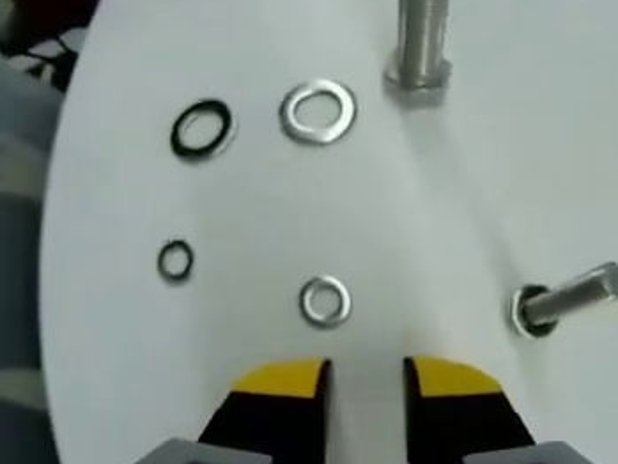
When you look at this photo, can you tell me which of the two, the large upright bolt at pixel (422, 27) or point (241, 201), is positioned farther away from the camera that took it?
point (241, 201)
I want to know how far point (280, 392) is from the large upright bolt at pixel (422, 27). (Unit: millimeters)
132mm
What distance separates point (280, 392) from the camera (millimeters)?
87mm
What depth does the camera see point (296, 238) at (millimeters)?
148mm
What's the distance from my viewpoint to point (397, 273) (millimeters)?
137mm
Would you say the small upright bolt at pixel (571, 296) or point (123, 450) is farther from the camera?
point (123, 450)
What distance separates point (548, 211) from the camera (millimeters)?
133mm
